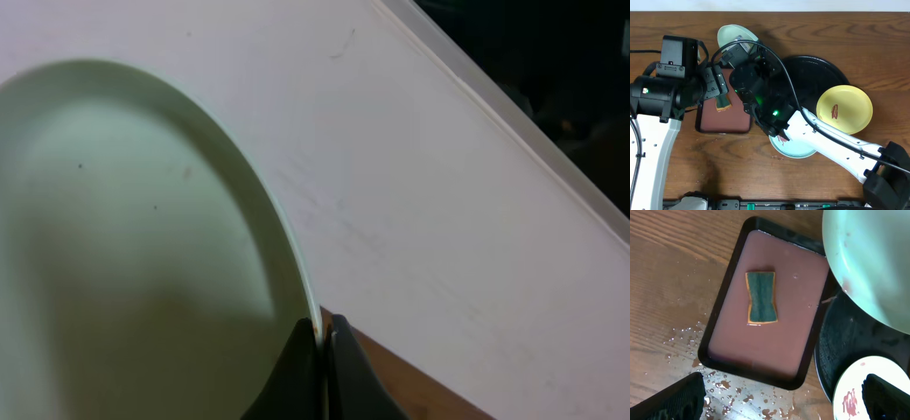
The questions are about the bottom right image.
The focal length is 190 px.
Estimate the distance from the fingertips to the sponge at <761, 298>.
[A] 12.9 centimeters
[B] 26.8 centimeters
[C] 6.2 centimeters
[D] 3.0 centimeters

B

